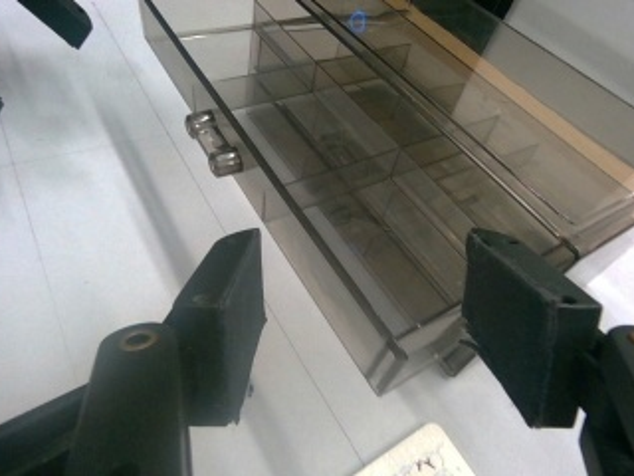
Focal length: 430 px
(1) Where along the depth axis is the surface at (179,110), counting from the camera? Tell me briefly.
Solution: The camera sees the surface at (179,110) at a depth of 31 cm.
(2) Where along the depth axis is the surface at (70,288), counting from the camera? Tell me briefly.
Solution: The camera sees the surface at (70,288) at a depth of 21 cm.
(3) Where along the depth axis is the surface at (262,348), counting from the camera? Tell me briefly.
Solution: The camera sees the surface at (262,348) at a depth of 21 cm.
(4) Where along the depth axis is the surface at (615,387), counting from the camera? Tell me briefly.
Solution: The camera sees the surface at (615,387) at a depth of 6 cm.
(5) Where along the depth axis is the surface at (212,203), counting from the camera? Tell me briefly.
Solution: The camera sees the surface at (212,203) at a depth of 26 cm.
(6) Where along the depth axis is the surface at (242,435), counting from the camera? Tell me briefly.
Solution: The camera sees the surface at (242,435) at a depth of 18 cm.
